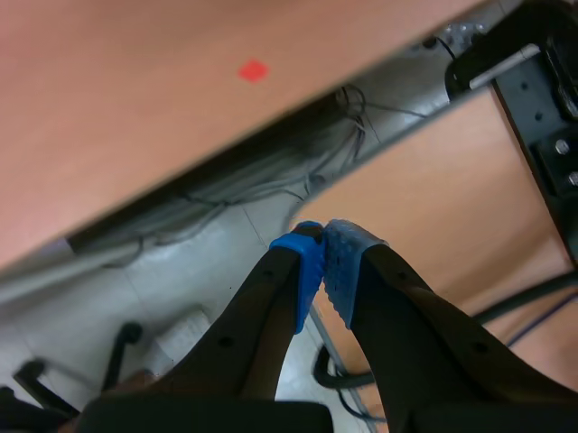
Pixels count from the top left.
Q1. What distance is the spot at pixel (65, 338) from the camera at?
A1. Around 46.2 inches.

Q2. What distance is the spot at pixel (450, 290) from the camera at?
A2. Around 13.4 inches.

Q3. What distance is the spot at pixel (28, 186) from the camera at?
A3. Around 14.7 inches.

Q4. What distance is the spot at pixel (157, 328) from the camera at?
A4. Around 45.0 inches.

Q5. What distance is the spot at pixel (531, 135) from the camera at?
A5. Around 12.2 inches.

